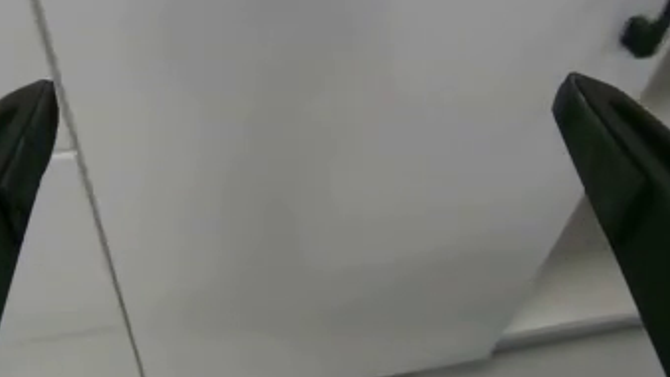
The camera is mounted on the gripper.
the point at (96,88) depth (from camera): 34.8 centimetres
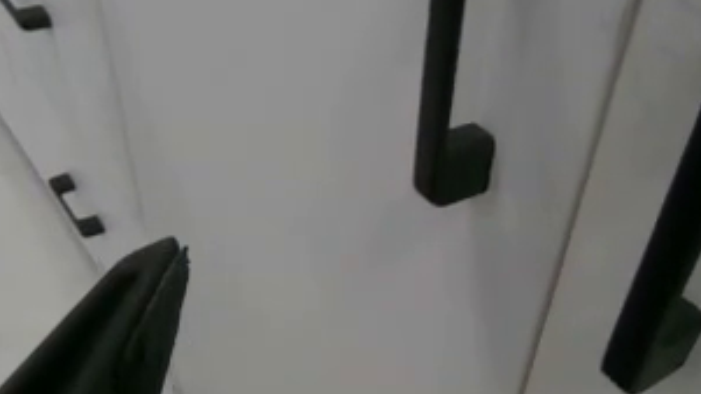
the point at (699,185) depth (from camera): 12.0 centimetres
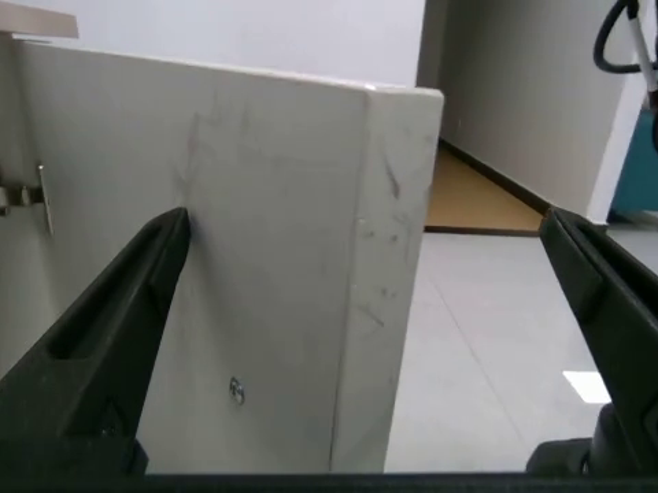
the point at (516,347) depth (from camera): 127.7 centimetres
